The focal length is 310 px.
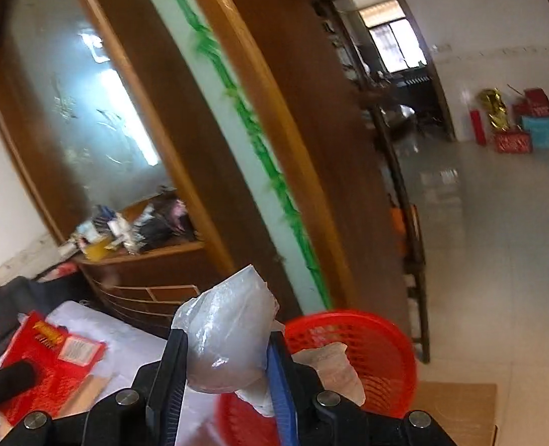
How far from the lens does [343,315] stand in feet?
1.174

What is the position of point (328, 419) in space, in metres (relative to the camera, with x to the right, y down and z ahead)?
(0.016, 0.049, 0.066)

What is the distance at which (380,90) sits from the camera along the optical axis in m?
0.621

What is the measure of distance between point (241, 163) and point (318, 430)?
0.615 meters

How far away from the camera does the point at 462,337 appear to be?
1084 millimetres

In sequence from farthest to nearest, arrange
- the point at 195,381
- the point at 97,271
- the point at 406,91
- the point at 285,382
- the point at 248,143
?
the point at 406,91 > the point at 97,271 > the point at 248,143 > the point at 195,381 > the point at 285,382

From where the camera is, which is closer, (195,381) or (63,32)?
(195,381)

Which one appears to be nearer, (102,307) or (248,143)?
(248,143)

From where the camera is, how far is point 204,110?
0.596 meters

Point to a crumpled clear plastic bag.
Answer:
[229,339]

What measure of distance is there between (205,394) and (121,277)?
2.201 ft

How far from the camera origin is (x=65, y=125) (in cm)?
98.7

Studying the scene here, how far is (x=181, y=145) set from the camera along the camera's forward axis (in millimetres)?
548

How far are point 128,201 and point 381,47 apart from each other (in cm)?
443.2

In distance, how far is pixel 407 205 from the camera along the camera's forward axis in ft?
2.667

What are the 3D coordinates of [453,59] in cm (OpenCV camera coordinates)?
(213.8, -192.7, 276.5)

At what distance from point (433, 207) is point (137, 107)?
2.206 meters

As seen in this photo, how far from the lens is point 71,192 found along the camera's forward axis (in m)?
1.308
